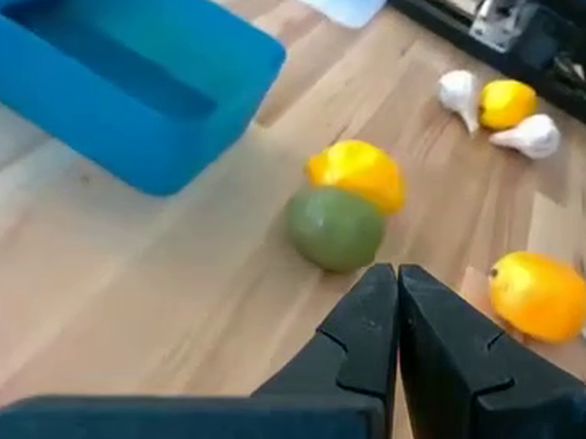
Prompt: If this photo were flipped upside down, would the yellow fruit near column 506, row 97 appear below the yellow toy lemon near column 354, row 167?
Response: Yes.

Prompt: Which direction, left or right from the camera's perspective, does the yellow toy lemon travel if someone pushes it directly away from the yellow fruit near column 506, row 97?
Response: Left.

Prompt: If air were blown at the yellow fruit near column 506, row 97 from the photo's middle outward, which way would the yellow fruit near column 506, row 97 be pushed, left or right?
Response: Right.

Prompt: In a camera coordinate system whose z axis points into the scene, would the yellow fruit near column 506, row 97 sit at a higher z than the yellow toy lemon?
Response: Yes.

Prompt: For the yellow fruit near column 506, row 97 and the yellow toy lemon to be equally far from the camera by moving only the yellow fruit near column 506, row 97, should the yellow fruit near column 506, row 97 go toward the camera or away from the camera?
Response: Toward the camera.

